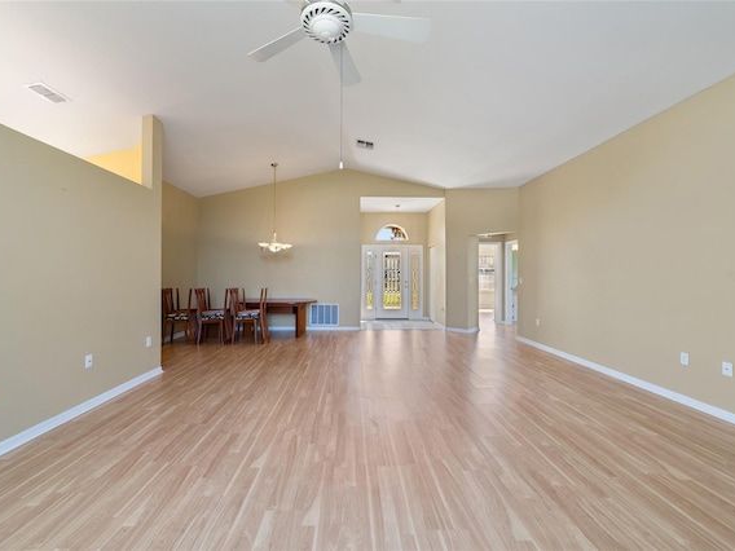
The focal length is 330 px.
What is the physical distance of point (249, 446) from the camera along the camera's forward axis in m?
2.29

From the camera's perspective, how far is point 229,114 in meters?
4.19

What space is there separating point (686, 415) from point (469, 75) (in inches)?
143

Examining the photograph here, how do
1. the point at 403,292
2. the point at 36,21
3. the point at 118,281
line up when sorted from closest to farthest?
the point at 36,21
the point at 118,281
the point at 403,292

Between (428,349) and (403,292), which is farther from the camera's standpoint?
(403,292)

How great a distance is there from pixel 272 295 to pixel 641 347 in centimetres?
627

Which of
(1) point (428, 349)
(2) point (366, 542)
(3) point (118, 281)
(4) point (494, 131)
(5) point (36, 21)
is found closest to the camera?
(2) point (366, 542)

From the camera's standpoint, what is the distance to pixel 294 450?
224cm

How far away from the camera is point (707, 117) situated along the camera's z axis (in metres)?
3.05

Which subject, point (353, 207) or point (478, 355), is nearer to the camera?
point (478, 355)

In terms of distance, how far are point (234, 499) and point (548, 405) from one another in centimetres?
273

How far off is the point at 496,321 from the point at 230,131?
7260 millimetres

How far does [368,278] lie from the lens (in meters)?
9.17

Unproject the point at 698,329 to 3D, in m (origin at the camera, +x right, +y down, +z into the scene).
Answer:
(3.00, 0.49, 3.12)

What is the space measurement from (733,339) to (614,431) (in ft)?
4.43

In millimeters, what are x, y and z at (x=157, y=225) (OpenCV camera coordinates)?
(-2524, -594, 3951)

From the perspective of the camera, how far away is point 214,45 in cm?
294

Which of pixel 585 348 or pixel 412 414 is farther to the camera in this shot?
pixel 585 348

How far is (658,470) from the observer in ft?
6.83

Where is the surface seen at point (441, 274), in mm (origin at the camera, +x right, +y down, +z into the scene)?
(1699, -10, 7743)

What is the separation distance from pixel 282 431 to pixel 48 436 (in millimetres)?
1707

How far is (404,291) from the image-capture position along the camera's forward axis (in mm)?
9175

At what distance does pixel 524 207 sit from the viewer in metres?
6.40
